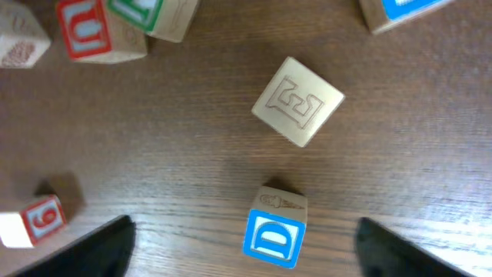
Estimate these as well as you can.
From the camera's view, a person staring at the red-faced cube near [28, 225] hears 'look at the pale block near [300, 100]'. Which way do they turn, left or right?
Right.
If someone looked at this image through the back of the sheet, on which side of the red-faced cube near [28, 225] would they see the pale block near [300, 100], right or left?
Left.
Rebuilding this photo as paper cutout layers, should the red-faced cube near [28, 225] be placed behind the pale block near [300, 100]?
Yes.
